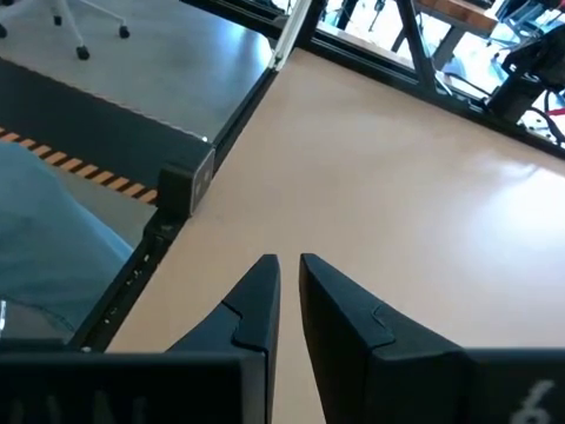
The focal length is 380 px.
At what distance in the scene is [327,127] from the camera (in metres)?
0.489

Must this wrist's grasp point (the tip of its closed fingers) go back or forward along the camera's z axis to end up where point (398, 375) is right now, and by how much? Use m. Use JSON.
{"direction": "back", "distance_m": 0.060}

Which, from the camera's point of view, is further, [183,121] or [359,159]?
[183,121]

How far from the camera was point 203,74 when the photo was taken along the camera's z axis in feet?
7.845

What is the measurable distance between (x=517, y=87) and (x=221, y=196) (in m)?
0.538

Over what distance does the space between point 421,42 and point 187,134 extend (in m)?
1.512

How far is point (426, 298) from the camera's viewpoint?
333 millimetres

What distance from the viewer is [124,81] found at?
207.5 cm

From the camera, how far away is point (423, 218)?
0.415 m

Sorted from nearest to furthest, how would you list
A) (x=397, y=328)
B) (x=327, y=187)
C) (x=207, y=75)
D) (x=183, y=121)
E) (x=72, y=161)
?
1. (x=397, y=328)
2. (x=327, y=187)
3. (x=72, y=161)
4. (x=183, y=121)
5. (x=207, y=75)

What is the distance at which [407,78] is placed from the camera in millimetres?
644

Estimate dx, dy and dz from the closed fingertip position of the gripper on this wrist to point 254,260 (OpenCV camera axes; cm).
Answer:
(-2.7, 2.0, 19.2)

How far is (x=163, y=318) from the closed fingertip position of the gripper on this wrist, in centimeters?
16.6

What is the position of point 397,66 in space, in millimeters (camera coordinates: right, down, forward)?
(192, -244, 652)

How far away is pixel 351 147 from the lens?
1.544 ft

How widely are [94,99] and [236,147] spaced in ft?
5.956

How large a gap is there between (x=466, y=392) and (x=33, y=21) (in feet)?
9.568

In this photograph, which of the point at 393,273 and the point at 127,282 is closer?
the point at 127,282

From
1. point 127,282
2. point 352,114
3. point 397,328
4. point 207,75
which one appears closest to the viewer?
point 397,328

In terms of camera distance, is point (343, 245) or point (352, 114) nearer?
point (343, 245)

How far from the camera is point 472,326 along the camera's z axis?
1.071 feet

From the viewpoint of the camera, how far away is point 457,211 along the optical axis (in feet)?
1.461

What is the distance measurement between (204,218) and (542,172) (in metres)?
0.538

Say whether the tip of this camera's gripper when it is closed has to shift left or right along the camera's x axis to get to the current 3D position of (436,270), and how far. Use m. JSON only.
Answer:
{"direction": "right", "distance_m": 0.137}

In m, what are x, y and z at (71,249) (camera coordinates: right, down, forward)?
(-0.275, 0.048, 0.483)

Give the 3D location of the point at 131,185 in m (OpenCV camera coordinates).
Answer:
(-0.632, -0.111, 1.568)
